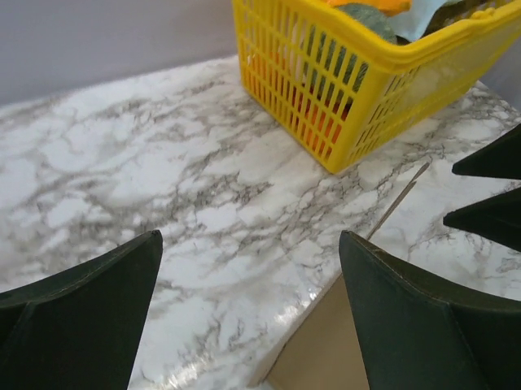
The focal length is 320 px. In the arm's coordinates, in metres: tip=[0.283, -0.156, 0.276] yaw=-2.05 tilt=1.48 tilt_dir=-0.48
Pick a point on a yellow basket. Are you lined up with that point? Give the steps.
Yellow basket: pixel (411, 80)
Where the gripper would land if lowered straight down: (234, 345)
Error right in the picture ≈ 0.190 m
Error up in the picture ≈ 0.259 m
Picture right, in the arm's axes = (cos(yaw), sin(yaw)) = (cos(-2.05), sin(-2.05)) = (-0.461, -0.887)
Picture up, in the arm's axes = (-sin(yaw), cos(yaw)) = (0.887, -0.461)
Move = error right × picture right + error up × picture up = 0.190 × (-0.461, -0.887) + 0.259 × (0.887, -0.461) = (0.142, -0.288) m
Target = tip + move = (0.283, -0.156) + (0.142, -0.288) = (0.425, -0.444) m
Length of the move = √(0.142² + (-0.288)²) = 0.321 m
Lined up (within 0.02 m)? 0.321 ≥ 0.02, so no
